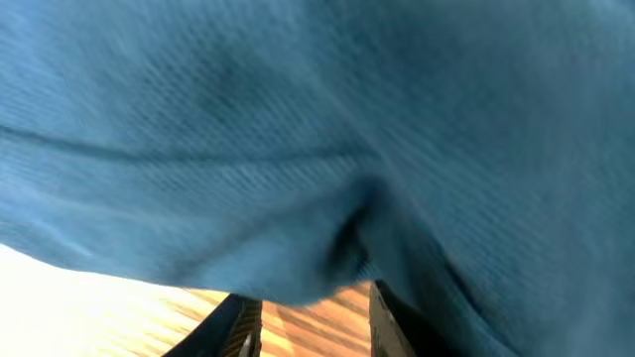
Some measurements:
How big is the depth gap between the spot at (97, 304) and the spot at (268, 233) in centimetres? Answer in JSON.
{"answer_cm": 2.1}
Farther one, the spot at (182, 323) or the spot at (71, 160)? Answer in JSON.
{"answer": "spot at (182, 323)"}
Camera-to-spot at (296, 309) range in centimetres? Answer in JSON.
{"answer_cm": 10.9}
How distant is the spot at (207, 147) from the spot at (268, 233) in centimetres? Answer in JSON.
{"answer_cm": 3.0}
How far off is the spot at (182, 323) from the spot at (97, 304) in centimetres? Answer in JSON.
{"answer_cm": 3.2}
